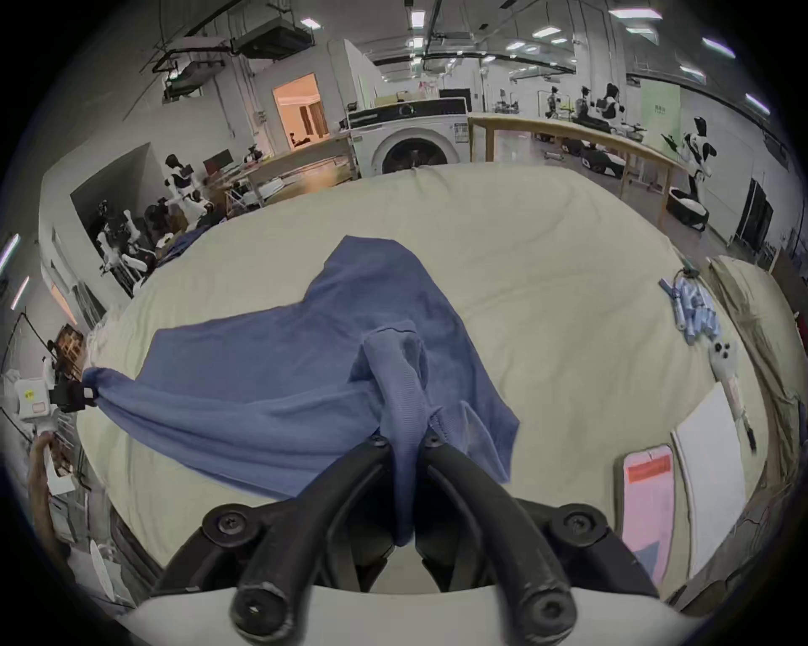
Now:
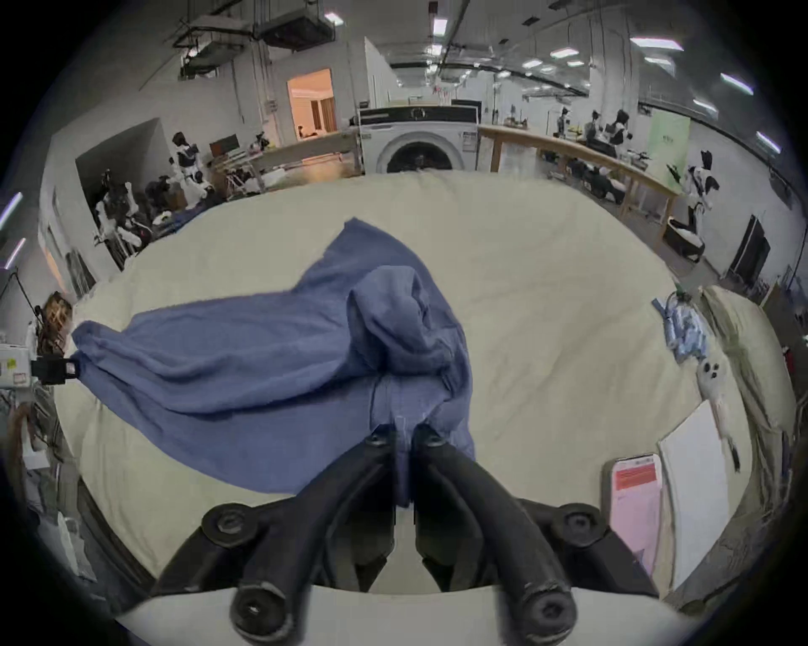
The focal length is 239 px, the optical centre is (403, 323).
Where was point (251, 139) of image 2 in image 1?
[244, 152]
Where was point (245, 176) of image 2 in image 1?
[243, 190]
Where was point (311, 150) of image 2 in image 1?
[305, 157]
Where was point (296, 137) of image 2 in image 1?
[289, 145]
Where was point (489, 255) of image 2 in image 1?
[490, 252]
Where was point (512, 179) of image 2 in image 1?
[508, 169]
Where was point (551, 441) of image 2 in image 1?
[561, 437]
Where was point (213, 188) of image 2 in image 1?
[212, 205]
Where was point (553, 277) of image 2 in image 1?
[556, 268]
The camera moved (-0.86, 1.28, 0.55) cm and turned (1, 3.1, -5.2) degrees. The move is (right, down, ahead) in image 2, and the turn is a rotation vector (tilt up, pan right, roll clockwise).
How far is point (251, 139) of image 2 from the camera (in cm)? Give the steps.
Match in image 1: (244, 152)
Lens distortion: too large to triangulate
Depth: about 363.4 cm
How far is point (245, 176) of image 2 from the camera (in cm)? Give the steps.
Match in image 1: (243, 190)
Lens distortion: too large to triangulate
Depth: about 278.2 cm
